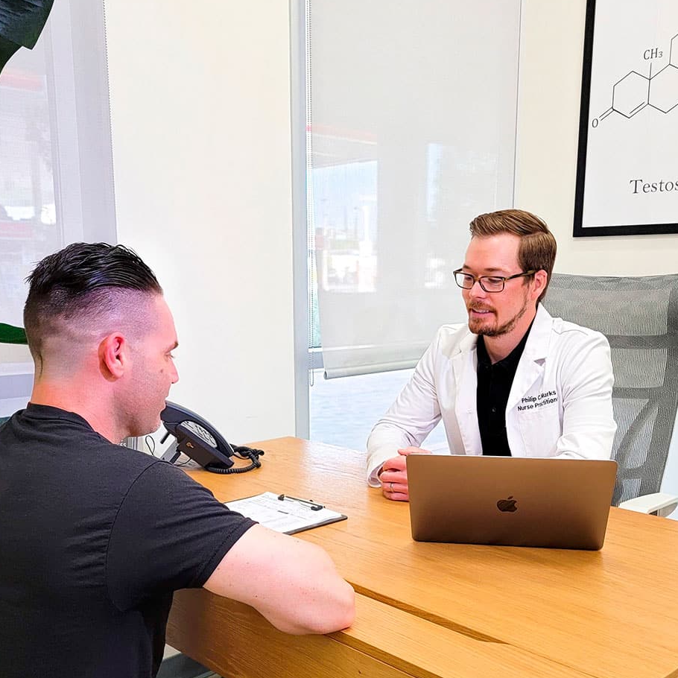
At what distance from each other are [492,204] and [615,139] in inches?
25.0

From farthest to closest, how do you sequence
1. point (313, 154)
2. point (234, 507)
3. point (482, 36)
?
point (482, 36) → point (313, 154) → point (234, 507)

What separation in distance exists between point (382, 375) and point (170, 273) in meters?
1.13

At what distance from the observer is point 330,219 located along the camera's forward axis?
2791 millimetres

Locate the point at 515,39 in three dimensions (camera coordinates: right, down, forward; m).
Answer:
(0.86, -1.46, 3.43)

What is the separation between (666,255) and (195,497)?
2.64 m

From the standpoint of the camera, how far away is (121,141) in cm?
220

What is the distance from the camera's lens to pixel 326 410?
292cm

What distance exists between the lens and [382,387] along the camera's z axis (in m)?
3.14

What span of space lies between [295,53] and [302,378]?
4.00 feet

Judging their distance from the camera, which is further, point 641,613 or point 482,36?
point 482,36

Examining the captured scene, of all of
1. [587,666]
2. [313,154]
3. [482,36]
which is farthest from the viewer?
[482,36]

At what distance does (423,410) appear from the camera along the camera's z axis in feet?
6.65

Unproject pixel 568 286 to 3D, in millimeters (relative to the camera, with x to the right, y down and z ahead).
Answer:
(734, -168, 2271)

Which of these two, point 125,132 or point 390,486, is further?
point 125,132

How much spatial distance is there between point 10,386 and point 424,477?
52.6 inches

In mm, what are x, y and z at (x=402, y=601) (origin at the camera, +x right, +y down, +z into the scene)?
(92, 380, 1036)

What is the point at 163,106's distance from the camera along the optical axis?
2.29 meters

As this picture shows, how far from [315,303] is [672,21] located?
1.88 metres

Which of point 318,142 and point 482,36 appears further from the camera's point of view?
point 482,36

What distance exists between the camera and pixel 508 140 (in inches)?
137

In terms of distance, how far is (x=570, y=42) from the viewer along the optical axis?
3245 mm

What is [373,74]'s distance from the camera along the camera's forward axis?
113 inches
